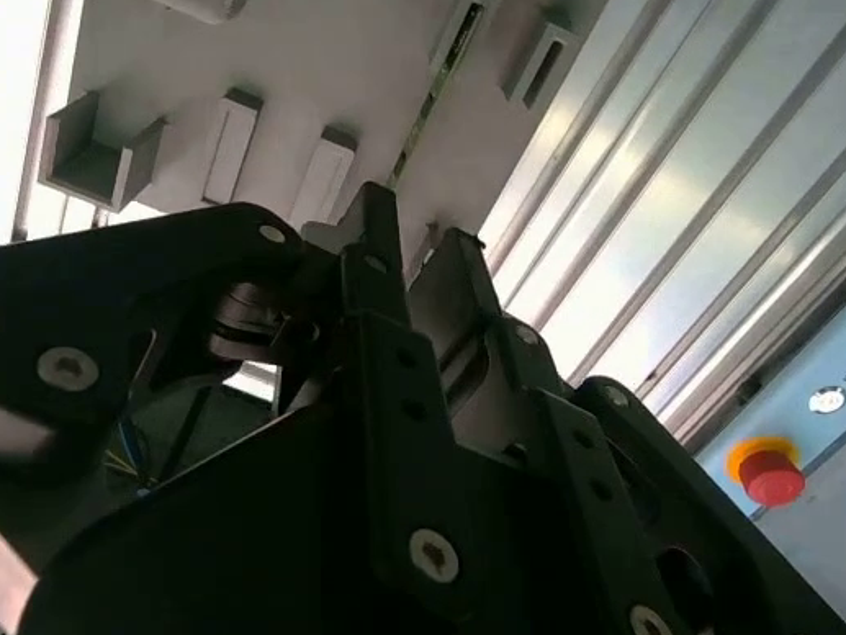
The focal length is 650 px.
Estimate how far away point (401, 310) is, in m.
0.110
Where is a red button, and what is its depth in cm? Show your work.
Position in the image: (771, 480)
Edges: (751, 497), (788, 460)
Size in the image = √((788 - 751)² + (497 - 460)²) = 52 px
Physical size ≈ 2.7 cm
Distance from the camera = focal length × physical size / size in the image = 650 × 2.7 / 52 = 33.8 cm
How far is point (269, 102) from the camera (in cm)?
29.7
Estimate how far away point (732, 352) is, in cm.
35.8
